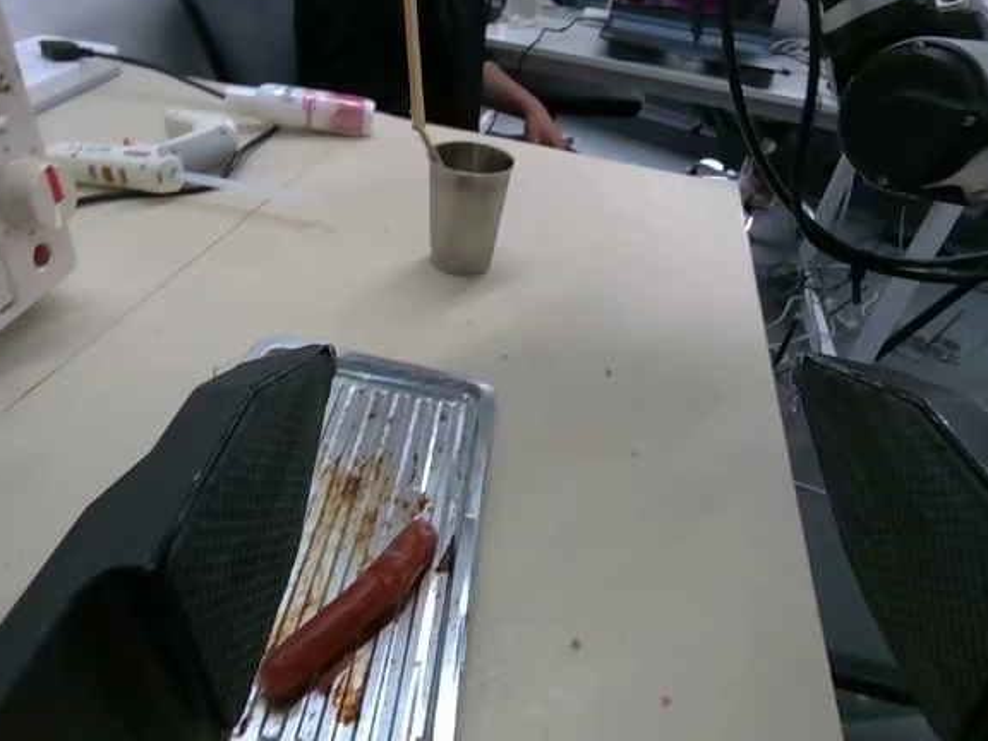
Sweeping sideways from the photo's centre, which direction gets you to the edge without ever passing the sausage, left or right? right
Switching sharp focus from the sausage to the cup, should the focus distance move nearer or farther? farther
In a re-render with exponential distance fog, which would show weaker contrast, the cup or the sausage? the cup
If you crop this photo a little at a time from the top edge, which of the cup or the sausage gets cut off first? the cup
